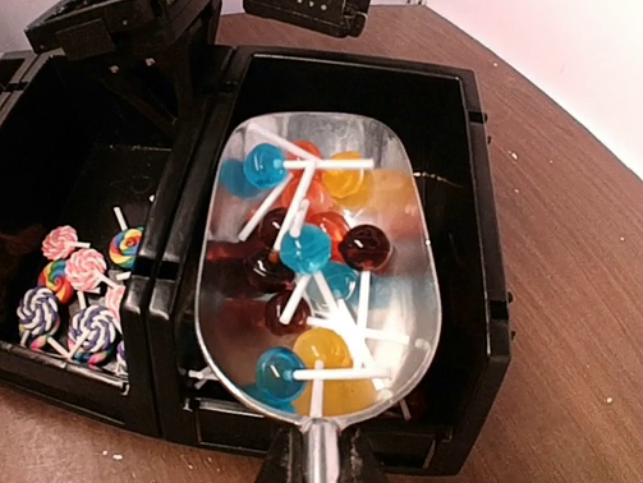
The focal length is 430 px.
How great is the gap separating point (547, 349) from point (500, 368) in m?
0.169

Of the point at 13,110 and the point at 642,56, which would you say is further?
the point at 642,56

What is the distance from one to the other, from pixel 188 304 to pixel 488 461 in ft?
0.625

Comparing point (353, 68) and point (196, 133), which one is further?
point (353, 68)

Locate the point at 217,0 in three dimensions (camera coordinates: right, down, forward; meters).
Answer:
(-0.053, -0.122, 0.192)

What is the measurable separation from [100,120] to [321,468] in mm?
258

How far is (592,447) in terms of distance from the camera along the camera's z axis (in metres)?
0.223

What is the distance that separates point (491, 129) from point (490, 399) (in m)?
0.359

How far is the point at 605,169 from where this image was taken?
42.7 cm

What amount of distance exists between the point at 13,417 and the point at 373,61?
271mm

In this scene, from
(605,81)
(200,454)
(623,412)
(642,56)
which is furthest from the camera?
(605,81)

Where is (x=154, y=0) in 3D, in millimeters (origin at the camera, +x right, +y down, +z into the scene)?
(-64, -90, 138)

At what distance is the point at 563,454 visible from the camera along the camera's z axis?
0.219 m

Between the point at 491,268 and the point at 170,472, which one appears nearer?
the point at 491,268

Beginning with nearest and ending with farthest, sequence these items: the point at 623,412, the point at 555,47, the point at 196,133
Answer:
the point at 196,133 < the point at 623,412 < the point at 555,47

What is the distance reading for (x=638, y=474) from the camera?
21.0cm

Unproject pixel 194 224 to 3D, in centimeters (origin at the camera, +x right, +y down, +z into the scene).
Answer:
(-4.5, -0.6, 14.9)

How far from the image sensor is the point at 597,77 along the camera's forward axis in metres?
0.454

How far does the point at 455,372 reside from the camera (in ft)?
0.516

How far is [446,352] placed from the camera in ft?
0.559

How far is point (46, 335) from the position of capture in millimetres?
191

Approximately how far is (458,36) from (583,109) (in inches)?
8.68

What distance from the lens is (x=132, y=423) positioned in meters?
0.155
